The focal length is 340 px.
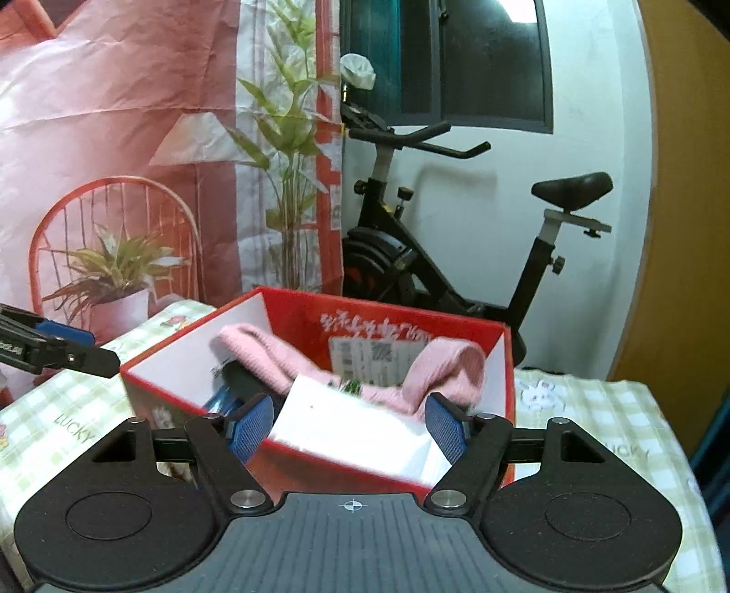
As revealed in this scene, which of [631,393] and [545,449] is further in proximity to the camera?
[631,393]

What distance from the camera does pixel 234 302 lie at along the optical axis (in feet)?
1.28

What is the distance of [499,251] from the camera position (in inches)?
46.04

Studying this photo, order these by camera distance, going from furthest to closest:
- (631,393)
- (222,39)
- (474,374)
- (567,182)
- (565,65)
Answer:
(565,65)
(567,182)
(222,39)
(631,393)
(474,374)

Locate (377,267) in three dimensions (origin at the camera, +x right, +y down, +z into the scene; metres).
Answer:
(0.096, -0.177, 1.169)

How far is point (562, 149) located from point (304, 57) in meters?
0.90

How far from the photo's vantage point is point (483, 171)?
111.4 centimetres

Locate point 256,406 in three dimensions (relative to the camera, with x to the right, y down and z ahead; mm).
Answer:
(-33, 30, 113)

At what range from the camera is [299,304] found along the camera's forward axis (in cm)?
41.5

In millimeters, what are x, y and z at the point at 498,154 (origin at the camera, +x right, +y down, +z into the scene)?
(545, -602, 1060)

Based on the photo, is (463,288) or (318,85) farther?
(463,288)

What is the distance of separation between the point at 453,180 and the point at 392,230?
0.35 meters

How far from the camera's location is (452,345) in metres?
0.29

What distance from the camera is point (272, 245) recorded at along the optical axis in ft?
2.98

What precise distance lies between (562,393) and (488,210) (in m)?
0.91

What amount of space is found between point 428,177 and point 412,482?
4.288 ft

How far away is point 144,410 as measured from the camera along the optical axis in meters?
0.24

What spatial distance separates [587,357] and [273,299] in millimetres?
1197

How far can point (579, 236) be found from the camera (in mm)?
968

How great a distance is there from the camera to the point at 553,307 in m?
1.10

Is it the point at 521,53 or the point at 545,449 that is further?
the point at 521,53

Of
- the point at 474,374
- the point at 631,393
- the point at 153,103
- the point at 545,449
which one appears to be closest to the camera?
the point at 545,449

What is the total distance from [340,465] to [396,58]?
5.809ft
